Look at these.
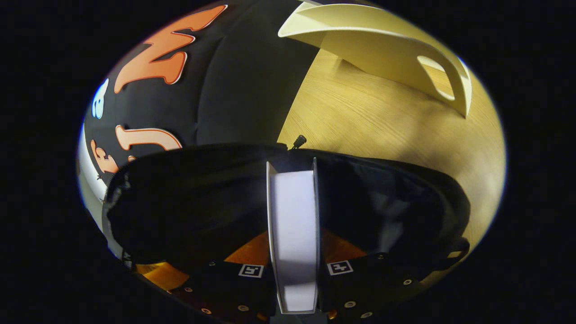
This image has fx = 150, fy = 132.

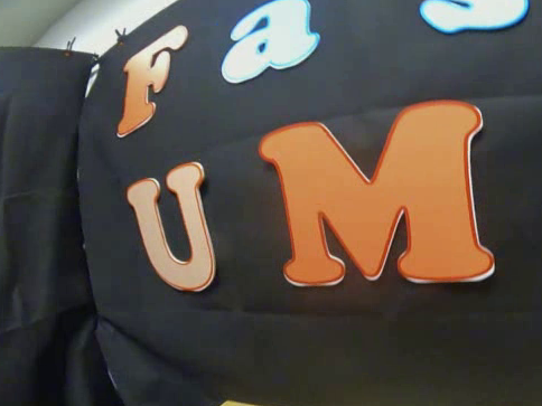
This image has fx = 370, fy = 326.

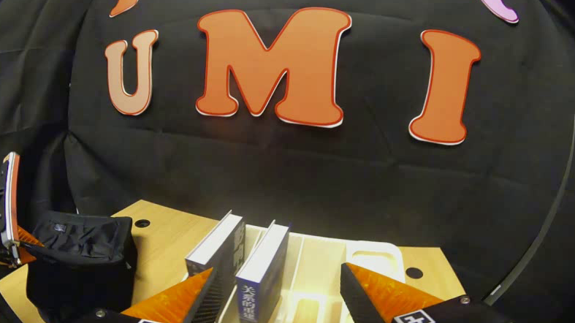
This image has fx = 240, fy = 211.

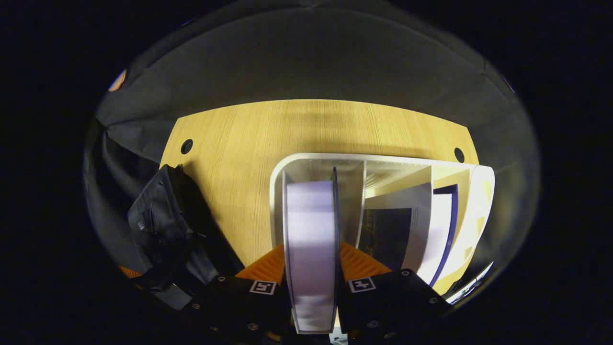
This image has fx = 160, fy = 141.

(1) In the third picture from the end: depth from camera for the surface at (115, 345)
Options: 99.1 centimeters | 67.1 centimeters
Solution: 99.1 centimeters
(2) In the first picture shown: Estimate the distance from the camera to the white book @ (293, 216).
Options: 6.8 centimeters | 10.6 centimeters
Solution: 10.6 centimeters
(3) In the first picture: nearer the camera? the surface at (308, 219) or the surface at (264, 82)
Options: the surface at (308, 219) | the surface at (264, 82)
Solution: the surface at (308, 219)
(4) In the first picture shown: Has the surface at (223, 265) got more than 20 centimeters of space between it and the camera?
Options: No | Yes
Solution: No
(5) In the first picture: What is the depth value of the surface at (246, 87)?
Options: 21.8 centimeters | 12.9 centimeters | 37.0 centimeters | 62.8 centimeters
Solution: 37.0 centimeters
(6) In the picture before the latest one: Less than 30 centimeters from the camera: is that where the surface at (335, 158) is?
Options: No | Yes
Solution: No
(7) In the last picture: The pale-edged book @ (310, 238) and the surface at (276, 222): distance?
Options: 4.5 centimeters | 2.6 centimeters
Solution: 4.5 centimeters
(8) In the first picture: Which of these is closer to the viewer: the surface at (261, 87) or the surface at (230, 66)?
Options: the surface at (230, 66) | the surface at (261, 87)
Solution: the surface at (230, 66)
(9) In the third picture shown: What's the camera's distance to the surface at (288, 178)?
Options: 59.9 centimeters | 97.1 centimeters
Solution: 59.9 centimeters
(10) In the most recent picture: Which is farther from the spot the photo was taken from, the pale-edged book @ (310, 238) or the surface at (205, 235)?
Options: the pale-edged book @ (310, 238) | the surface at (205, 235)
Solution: the surface at (205, 235)
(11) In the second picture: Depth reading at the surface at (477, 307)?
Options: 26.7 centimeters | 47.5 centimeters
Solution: 47.5 centimeters
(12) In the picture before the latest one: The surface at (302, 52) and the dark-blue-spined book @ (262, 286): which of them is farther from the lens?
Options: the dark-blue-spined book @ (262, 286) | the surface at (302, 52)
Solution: the surface at (302, 52)
